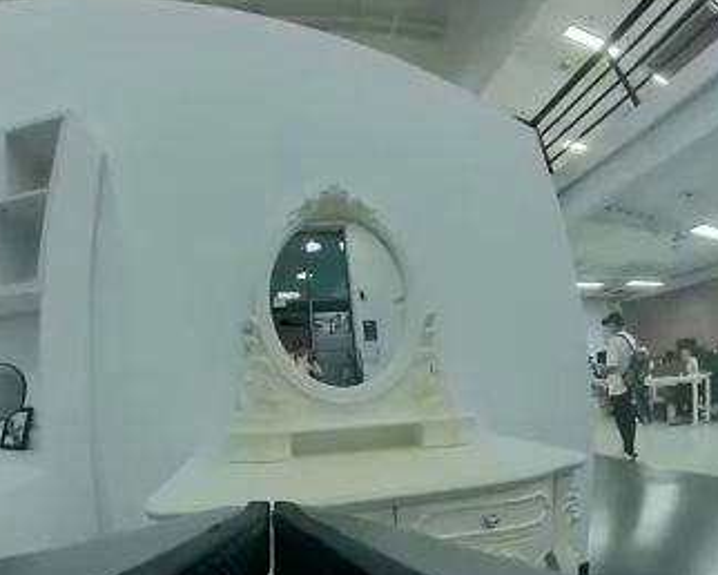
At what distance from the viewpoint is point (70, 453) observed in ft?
2.112

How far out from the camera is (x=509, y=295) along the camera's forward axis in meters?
1.264

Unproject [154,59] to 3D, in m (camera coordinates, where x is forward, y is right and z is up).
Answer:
(1.198, -0.824, 1.058)

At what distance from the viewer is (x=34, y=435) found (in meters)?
0.709

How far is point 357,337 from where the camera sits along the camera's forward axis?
1095 millimetres

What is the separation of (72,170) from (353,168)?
96.3 centimetres

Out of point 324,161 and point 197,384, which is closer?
point 197,384

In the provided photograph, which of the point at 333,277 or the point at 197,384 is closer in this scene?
the point at 197,384

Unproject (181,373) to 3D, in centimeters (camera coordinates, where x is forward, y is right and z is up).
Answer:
(90.7, -53.7, -25.8)

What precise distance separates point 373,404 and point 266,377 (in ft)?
1.110

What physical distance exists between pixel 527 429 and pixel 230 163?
142.1 centimetres

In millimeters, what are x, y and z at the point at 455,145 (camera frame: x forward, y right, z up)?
(1403, 411, 583)

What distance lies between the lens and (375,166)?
126.7 cm

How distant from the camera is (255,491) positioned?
1.880 feet

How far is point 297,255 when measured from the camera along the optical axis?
111.6cm

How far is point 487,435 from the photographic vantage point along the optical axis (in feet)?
3.374

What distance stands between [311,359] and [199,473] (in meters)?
0.484

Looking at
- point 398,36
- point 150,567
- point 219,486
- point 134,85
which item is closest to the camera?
point 150,567

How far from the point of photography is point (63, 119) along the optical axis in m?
0.796

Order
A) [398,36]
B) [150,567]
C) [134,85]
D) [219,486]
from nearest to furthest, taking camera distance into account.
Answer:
[150,567]
[219,486]
[134,85]
[398,36]

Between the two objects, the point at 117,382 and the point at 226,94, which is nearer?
the point at 117,382

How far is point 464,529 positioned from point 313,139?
1.285m

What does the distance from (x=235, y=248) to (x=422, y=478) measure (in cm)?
86.0
